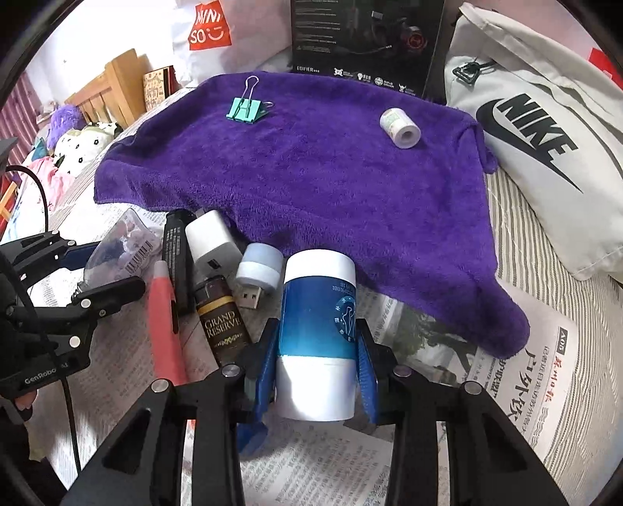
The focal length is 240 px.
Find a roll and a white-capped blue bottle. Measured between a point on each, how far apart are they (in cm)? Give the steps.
Roll: pixel (401, 129), depth ≈ 17.4 cm
White-capped blue bottle: pixel (316, 355), depth ≈ 8.7 cm
Difference across the image ≈ 16.9 cm
Depth difference = 17.4 - 8.7 = 8.7 cm
Distance = √(difference across the image² + depth difference²) = √(16.9² + 8.7²) = 19.0 cm
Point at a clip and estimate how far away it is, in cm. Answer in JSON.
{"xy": [245, 109], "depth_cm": 21.0}
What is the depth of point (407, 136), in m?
0.182
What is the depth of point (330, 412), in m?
0.079
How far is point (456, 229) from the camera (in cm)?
13.6
